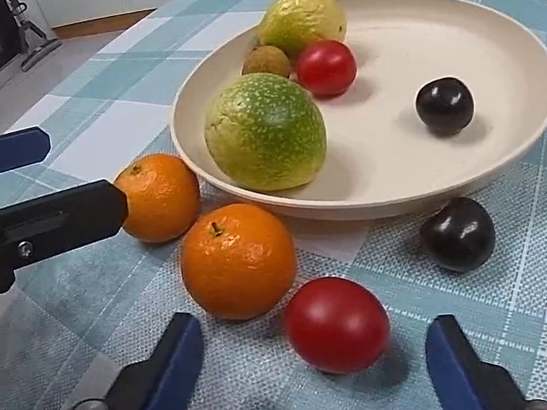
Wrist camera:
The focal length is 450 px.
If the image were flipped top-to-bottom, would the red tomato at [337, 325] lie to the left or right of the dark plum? left
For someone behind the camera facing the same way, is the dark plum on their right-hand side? yes
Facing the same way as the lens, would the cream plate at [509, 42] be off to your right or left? right
